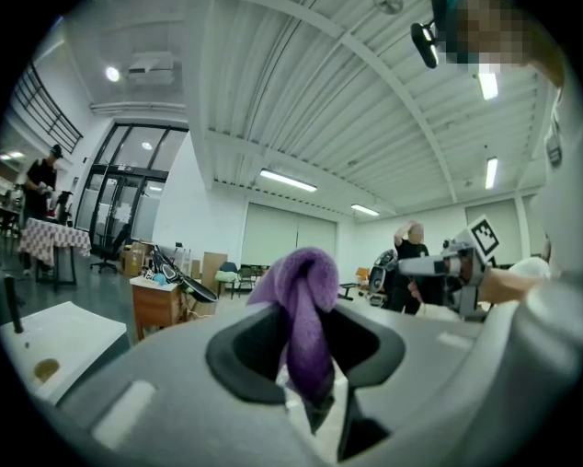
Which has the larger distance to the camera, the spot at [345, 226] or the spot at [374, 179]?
The spot at [345, 226] is further.
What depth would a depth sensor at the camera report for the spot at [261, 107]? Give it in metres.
Looks like 1.4 metres.
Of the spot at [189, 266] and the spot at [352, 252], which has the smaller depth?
The spot at [189, 266] is closest.
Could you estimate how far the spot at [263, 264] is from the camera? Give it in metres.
The camera is 4.1 metres from the spot at [263, 264].
